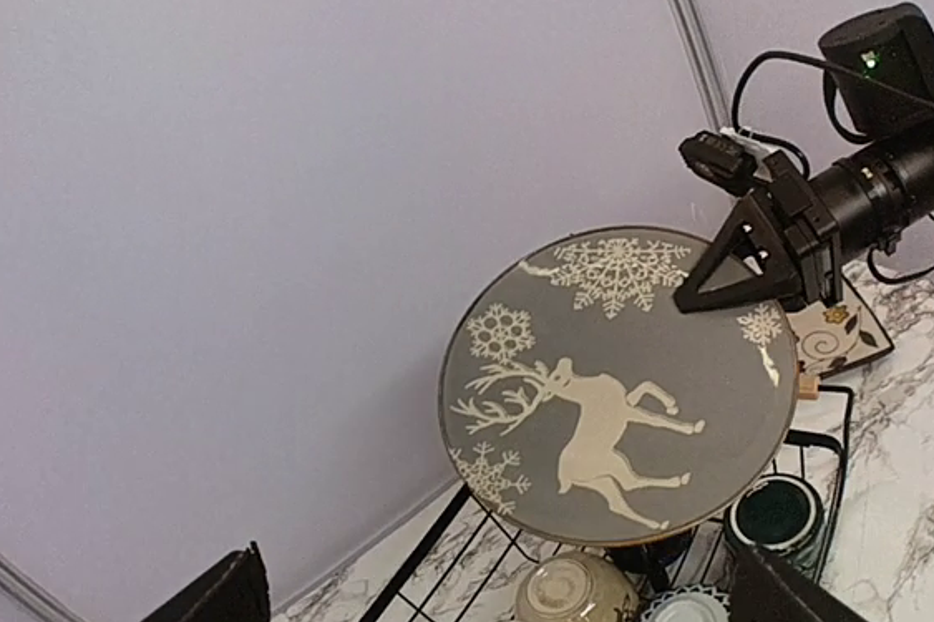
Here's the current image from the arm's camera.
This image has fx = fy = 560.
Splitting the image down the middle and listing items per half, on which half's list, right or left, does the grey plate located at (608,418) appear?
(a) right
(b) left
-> a
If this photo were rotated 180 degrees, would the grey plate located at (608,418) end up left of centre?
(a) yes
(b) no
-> a
